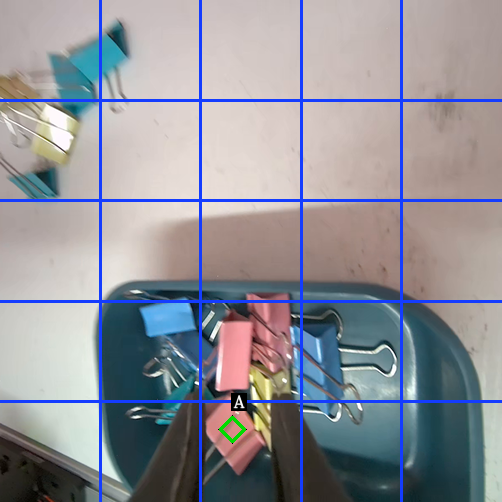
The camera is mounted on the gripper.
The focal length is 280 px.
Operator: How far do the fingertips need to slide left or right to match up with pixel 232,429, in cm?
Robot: 1.1 to the left
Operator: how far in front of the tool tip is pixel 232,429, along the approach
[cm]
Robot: 8.1
